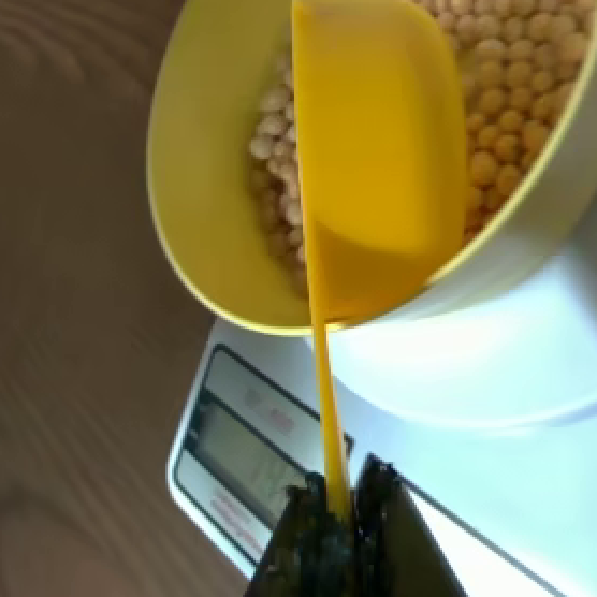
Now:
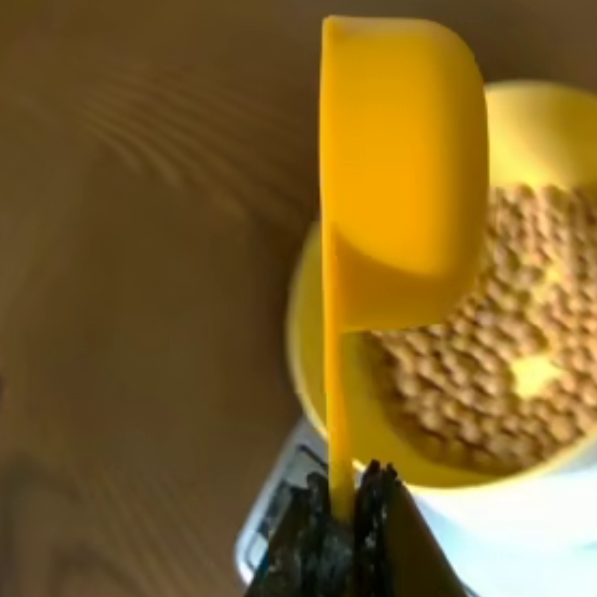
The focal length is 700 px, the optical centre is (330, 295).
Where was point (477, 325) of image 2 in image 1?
hidden
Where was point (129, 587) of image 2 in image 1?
[67, 521]
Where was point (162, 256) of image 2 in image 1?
[65, 155]
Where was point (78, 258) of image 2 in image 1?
out of view
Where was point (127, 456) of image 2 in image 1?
[51, 381]
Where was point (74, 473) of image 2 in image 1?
[0, 407]
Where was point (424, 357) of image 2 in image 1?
hidden
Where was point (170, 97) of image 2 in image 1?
out of view
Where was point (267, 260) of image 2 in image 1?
hidden
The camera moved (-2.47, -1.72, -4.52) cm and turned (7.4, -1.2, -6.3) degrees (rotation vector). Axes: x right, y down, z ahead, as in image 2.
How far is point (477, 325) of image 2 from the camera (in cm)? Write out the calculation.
Same point in image 1: hidden, so can't triangulate
Depth ≈ 22.5 cm
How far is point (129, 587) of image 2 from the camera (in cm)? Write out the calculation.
Same point in image 1: (67, 521)
Lens distortion: small
Corrected for the turn = (67, 521) rotated by (-7.4, 1.2, 6.3) degrees = (42, 592)
Disparity in x = 42 - 129 = -87 px
Pixels from centre = 42 - 330 = -288 px
Depth = (focal length * move right - pixels from centre * move ahead) / disparity = (700 * (-2.47) - (-288) * (-4.52)) / (-87) = (-1729 - 1301.76) / (-87) = -3030.76 / (-87) = 34.8 cm
